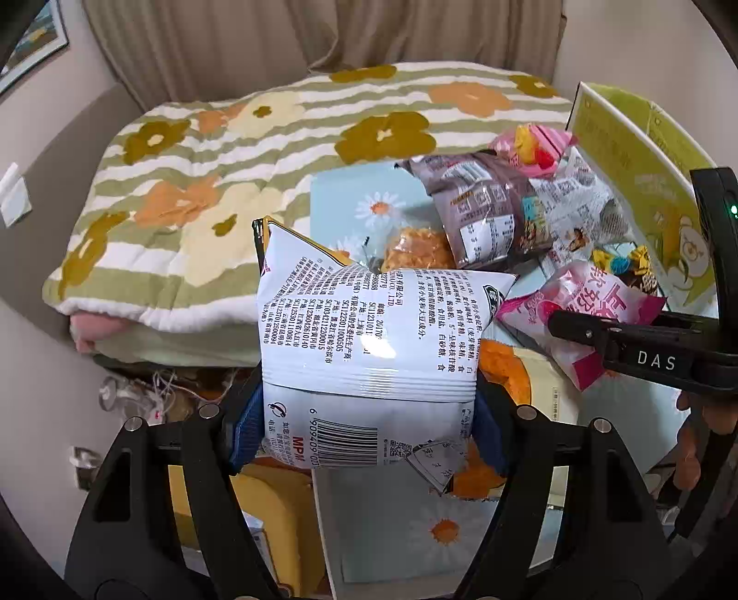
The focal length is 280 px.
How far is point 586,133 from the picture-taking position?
0.842ft

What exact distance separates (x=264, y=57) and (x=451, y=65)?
0.85 metres

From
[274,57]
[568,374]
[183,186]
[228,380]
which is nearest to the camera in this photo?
[568,374]

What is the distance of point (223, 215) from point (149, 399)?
0.79 metres

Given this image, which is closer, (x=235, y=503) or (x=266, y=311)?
(x=235, y=503)

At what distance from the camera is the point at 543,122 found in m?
0.68

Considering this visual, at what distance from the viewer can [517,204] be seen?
0.18 metres

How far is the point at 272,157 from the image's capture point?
0.68 meters

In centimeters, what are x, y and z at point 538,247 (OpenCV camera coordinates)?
(14.1, -3.0, 20.4)

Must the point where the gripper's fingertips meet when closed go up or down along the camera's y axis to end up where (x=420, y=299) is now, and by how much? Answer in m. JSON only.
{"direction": "up", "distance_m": 0.029}

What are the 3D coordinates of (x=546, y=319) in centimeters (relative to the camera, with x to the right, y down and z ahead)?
(12.1, 2.5, 16.6)

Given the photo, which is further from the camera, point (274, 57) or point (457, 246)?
point (274, 57)

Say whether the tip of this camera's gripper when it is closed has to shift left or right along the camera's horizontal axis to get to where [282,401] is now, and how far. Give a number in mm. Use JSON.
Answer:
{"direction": "left", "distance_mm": 28}

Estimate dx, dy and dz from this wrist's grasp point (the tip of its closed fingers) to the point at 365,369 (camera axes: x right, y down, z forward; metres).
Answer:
(-0.001, -0.009, -0.047)

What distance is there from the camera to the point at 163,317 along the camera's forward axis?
462mm

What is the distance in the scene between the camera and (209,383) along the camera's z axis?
840mm

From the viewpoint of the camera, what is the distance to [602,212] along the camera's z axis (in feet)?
0.59

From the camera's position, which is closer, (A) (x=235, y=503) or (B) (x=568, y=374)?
(A) (x=235, y=503)

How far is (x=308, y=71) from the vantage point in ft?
3.43

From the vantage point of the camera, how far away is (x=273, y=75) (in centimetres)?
104.8

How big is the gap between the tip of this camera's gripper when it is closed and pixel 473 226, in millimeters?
108

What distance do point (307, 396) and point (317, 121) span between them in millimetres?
865

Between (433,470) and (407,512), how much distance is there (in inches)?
3.59

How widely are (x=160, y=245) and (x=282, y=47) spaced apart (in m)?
1.08

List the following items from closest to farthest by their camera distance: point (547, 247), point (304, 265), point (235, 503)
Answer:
1. point (235, 503)
2. point (304, 265)
3. point (547, 247)

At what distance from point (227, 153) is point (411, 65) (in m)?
0.80

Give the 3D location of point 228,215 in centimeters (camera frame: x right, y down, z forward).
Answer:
(-30.3, -14.7, 55.0)
